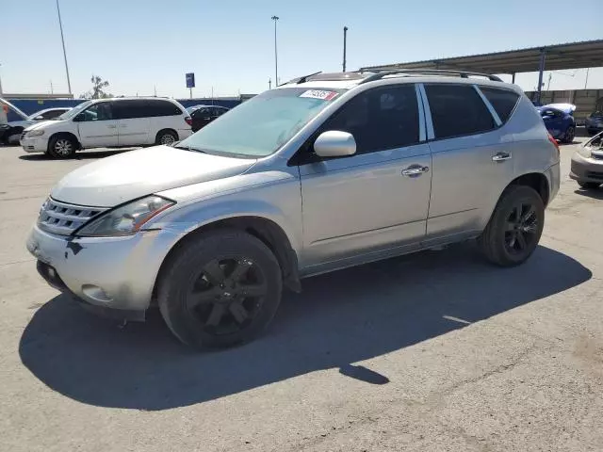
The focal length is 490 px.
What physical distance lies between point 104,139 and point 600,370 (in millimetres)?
14729

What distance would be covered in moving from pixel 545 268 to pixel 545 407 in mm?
2469

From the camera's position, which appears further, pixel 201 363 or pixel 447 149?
pixel 447 149

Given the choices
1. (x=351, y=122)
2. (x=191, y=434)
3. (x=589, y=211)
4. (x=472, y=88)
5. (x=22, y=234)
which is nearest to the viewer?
(x=191, y=434)

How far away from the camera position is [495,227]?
180 inches

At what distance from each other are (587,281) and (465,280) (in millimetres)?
1093

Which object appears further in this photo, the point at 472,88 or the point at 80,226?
the point at 472,88

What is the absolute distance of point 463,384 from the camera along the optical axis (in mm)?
2820

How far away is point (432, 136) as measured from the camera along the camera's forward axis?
13.2 ft

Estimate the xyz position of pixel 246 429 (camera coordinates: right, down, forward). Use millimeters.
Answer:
(-274, 1013, 2439)

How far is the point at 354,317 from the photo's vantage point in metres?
3.71

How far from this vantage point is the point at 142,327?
353cm

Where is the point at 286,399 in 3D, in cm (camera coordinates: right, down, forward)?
(-8, 95, 269)

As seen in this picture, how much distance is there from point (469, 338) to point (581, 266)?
2.20 metres

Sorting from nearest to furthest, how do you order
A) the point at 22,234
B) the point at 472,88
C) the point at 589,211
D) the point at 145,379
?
1. the point at 145,379
2. the point at 472,88
3. the point at 22,234
4. the point at 589,211

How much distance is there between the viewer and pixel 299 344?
331 centimetres

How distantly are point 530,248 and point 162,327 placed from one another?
3.57m

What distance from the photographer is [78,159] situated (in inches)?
566

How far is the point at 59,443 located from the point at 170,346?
3.27 ft

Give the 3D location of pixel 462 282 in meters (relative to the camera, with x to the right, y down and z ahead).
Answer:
(1.44, 0.51, 4.41)

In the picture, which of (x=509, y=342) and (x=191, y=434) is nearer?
(x=191, y=434)

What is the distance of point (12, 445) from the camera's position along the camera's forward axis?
2.32m

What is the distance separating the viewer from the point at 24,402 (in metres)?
2.65
